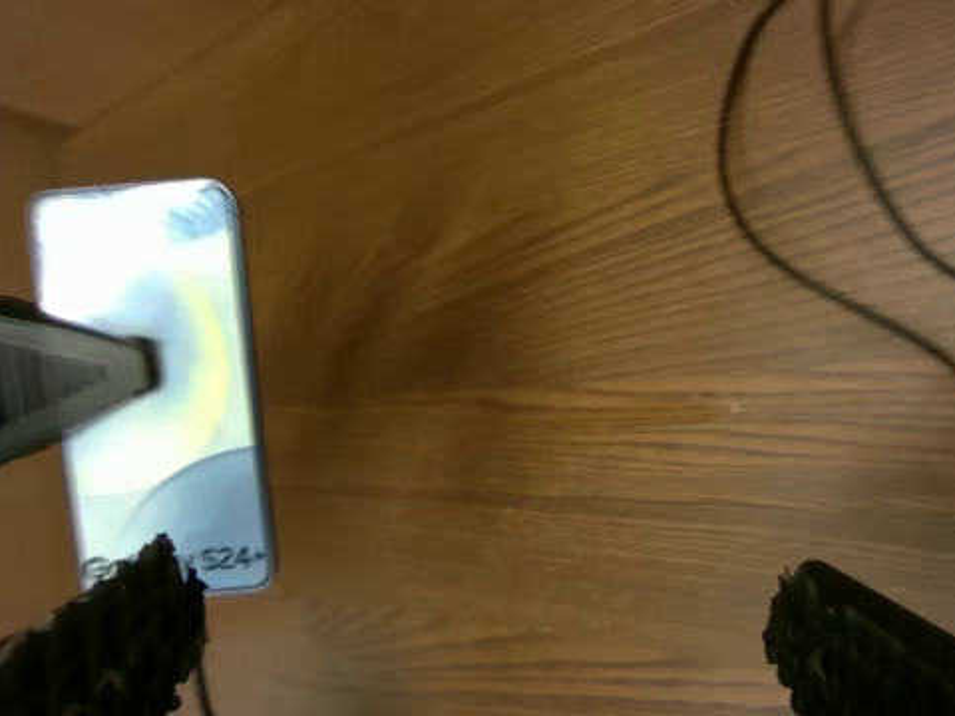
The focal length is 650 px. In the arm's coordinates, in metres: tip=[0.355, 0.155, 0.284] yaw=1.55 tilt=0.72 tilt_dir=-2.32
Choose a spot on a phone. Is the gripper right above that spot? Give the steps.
Phone: at (138, 241)
Where the gripper would land: (808, 435)
Error right in the picture ≈ -0.190 m
Error up in the picture ≈ 0.080 m
Picture right, in the arm's axes = (cos(yaw), sin(yaw)) = (cos(1.55), sin(1.55)) = (0.021, 1.000)
Picture up, in the arm's axes = (-sin(yaw), cos(yaw)) = (-1.000, 0.021)
Move = error right × picture right + error up × picture up = -0.190 × (0.021, 1.000) + 0.080 × (-1.000, 0.021) = (-0.084, -0.188) m
Target = tip + move = (0.355, 0.155) + (-0.084, -0.188) = (0.271, -0.033) m
Distance to move = √((-0.084)² + (-0.188)²) = 0.206 m
Lined up (within 0.02 m)? 0.206 ≥ 0.02, so no
